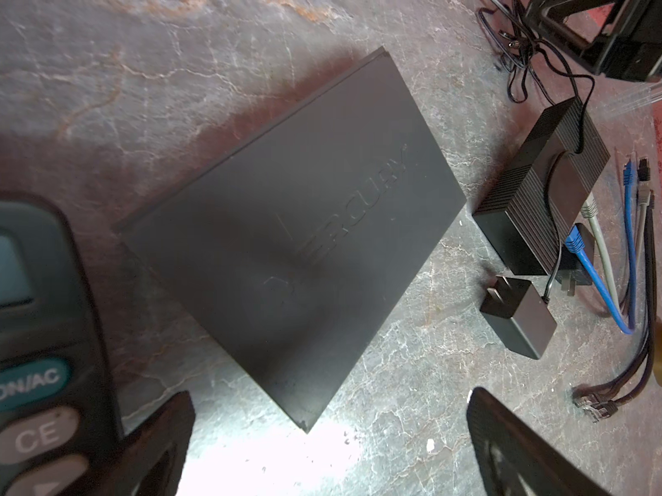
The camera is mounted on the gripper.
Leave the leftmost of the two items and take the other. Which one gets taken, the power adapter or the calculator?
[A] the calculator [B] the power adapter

B

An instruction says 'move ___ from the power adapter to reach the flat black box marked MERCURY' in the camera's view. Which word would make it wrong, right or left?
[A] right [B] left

A

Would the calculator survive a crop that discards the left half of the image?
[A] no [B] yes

A

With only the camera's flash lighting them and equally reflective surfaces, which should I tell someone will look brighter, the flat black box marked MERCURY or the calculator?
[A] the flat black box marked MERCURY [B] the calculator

B

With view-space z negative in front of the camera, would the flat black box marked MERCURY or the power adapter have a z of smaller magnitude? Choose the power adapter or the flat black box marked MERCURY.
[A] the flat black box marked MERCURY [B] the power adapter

A

